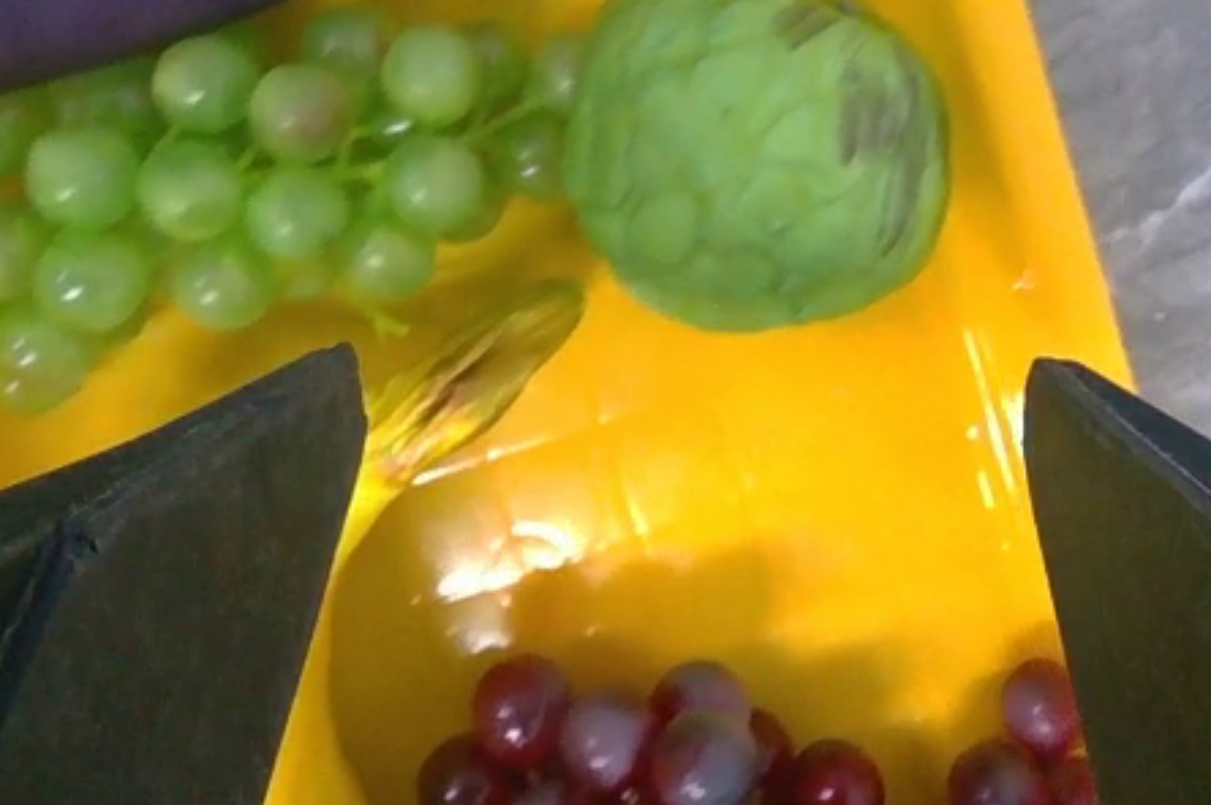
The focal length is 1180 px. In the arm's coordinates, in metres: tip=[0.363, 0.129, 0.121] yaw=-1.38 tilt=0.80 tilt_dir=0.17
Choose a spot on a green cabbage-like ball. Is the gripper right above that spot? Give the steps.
Green cabbage-like ball: pixel (755, 129)
Spot straight below the gripper: (701, 320)
Error right in the image ≈ 0.009 m
Error up in the image ≈ 0.032 m
Image right, in the arm's axes = (cos(yaw), sin(yaw)) = (cos(-1.38), sin(-1.38)) = (0.190, -0.982)
Image up, in the arm's axes = (-sin(yaw), cos(yaw)) = (0.982, 0.190)
Move = error right * image right + error up * image up = 0.009 * (0.190, -0.982) + 0.032 * (0.982, 0.190) = (0.033, -0.003) m
Goal = tip + move = (0.363, 0.129) + (0.033, -0.003) = (0.396, 0.126) m
Length of the move = sqrt(0.033^2 + (-0.003)^2) = 0.033 m
Lined up (within 0.02 m)? 0.033 >= 0.02, so no
